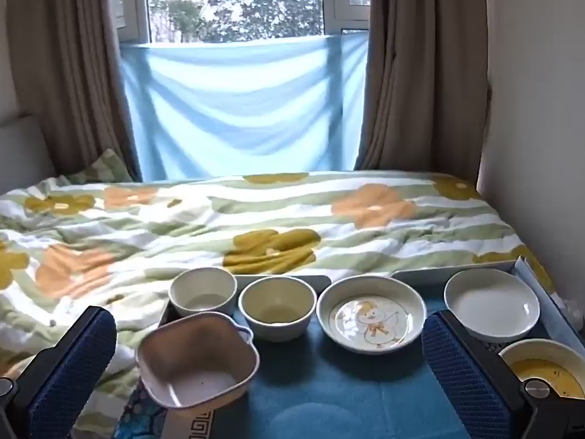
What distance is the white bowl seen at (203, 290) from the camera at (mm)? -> about 618 mm
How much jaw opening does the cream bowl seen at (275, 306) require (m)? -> about 0.11 m
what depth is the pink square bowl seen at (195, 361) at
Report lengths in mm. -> about 500 mm
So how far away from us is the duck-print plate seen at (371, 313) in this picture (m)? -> about 0.57 m
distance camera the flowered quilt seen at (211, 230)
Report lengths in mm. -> about 1207 mm
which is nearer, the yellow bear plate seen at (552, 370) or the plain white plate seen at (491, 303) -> the yellow bear plate
